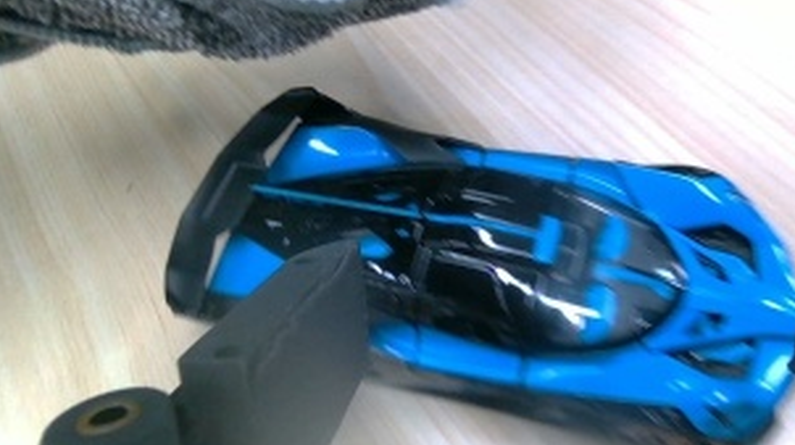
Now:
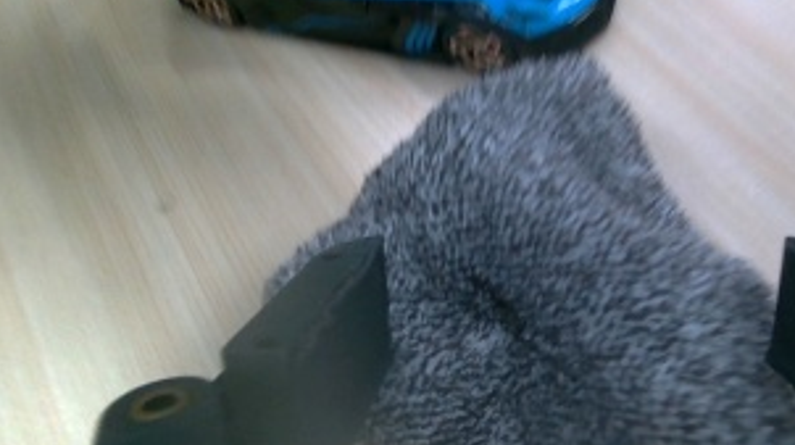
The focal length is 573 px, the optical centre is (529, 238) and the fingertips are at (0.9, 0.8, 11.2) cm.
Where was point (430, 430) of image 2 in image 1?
out of view
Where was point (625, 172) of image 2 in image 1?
out of view
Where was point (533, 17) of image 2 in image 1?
[737, 408]
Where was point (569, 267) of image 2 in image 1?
out of view
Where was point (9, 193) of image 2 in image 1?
out of view
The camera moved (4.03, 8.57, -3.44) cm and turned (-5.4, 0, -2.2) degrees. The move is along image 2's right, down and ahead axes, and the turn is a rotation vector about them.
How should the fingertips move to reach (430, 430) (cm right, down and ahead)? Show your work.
Same point in image 1: out of view, so can't triangulate
Depth ≈ 8.9 cm
Right of the camera = (x − centre x) × depth / focal length = (430 − 529) × 8.9 / 573 = -1.5 cm
Down from the camera = (y − centre y) × depth / focal length = (430 − 238) × 8.9 / 573 = 3.0 cm
From the fingertips = (right, down, depth) − fingertips = (-1.5, 3.0, 8.9) − (0.9, 0.8, 11.2) = (-2.4, 2.2, -2.3) cm
Between the fingers? maybe
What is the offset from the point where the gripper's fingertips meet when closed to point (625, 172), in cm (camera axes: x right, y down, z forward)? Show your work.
Same point in image 1: out of view, so can't triangulate
Depth ≈ 10.2 cm
Right of the camera = (x − centre x) × depth / focal length = (625 − 529) × 10.2 / 573 = 1.7 cm
Down from the camera = (y − centre y) × depth / focal length = (172 − 238) × 10.2 / 573 = -1.2 cm
From the fingertips = (right, down, depth) − fingertips = (1.7, -1.2, 10.2) − (0.9, 0.8, 11.2) = (0.8, -2.0, -1.0) cm
Between the fingers? no
